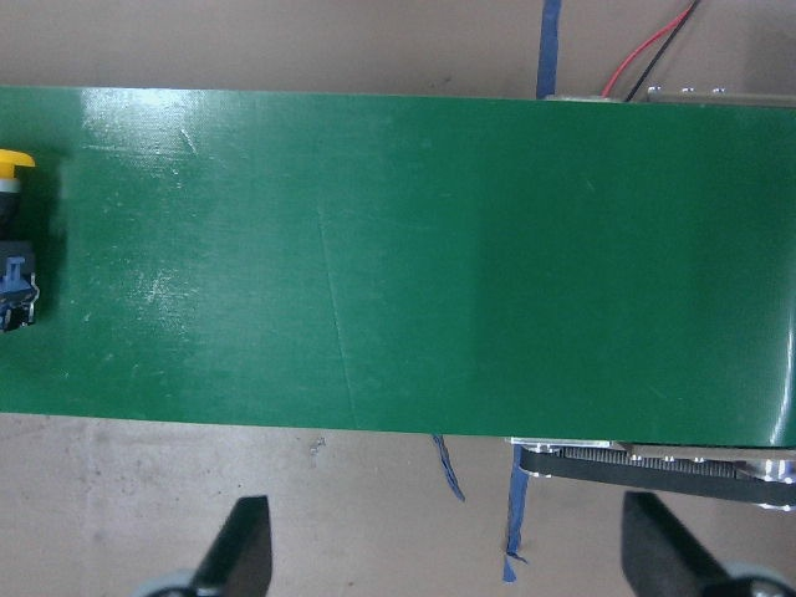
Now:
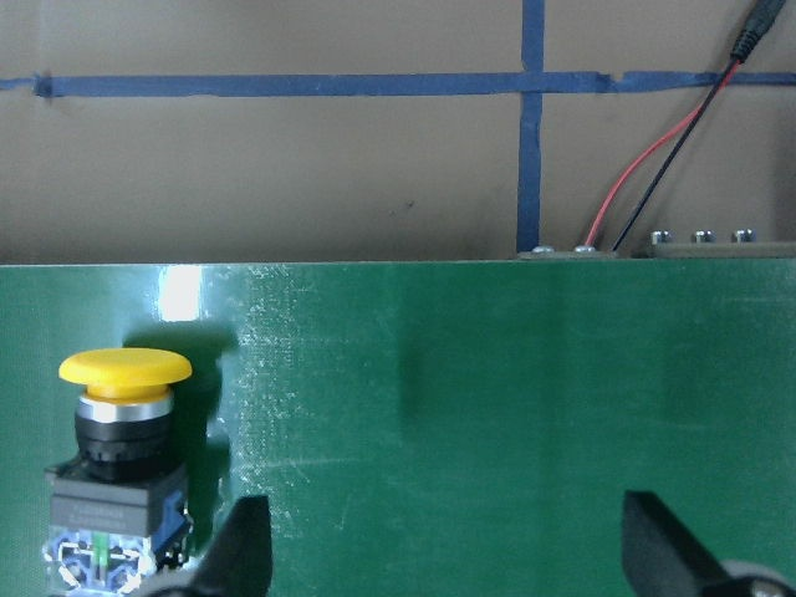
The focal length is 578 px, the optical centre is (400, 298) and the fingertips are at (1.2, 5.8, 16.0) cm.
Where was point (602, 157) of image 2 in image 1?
[609, 46]
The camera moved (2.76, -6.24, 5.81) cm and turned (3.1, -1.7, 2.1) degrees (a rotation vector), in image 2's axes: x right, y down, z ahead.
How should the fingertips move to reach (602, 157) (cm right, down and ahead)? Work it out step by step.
Match in image 1: (609, 46)
Lens distortion: small
With the camera's turn undone = (609, 46) rotated by (-3.1, 1.7, -2.1) degrees = (615, 72)
Parallax in y = 72 - 157 = -85 px
Pixels from centre = 72 - 298 = -226 px
Depth = (focal length · move down - pixels from centre · move ahead) / parallax = (578 · (-6.24) - (-226) · 5.81) / (-85) = (-3606.72 - (-1313.06)) / (-85) = -2293.66 / (-85) = 27.0 cm
Right of the camera = (x - centre x) · depth / focal length = (602 - 400) · 27.0 / 578 = 9.4 cm
Down from the camera = (y - centre y) · depth / focal length = (157 - 298) · 27.0 / 578 = -6.6 cm
Offset = (right, down, depth) - fingertips = (9.4, -6.6, 27.0) - (1.2, 5.8, 16.0) = (8.2, -12.4, 11.0) cm
Would the fingertips close on that exact spot? no
